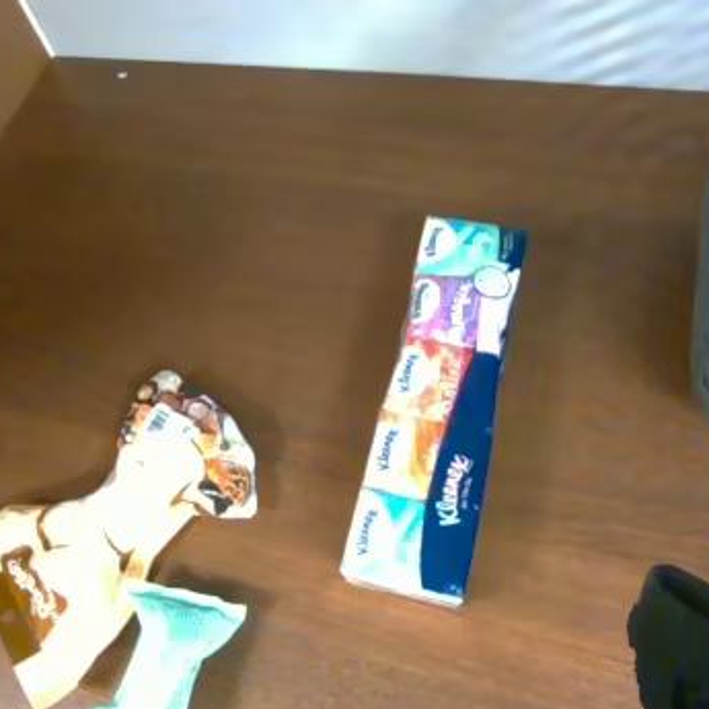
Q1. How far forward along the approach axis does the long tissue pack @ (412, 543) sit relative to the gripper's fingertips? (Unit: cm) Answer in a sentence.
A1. In the pointing direction, the distance still to close between the jaws and the long tissue pack @ (412, 543) is 24.0 centimetres.

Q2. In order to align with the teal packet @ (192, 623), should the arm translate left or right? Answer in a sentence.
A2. Relative to the end effector, the teal packet @ (192, 623) falls on the left.

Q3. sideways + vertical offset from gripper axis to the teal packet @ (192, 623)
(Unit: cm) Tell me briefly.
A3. It's 7.6 centimetres to the left and 26.2 centimetres down.

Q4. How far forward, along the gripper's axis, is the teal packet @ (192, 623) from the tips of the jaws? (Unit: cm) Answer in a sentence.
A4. Counting only the direction the gripper points, the teal packet @ (192, 623) is ahead of the jaw tips by 24.2 centimetres.

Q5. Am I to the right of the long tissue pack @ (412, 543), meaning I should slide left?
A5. nope

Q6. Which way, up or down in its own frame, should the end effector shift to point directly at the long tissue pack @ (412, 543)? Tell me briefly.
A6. You'd move down.

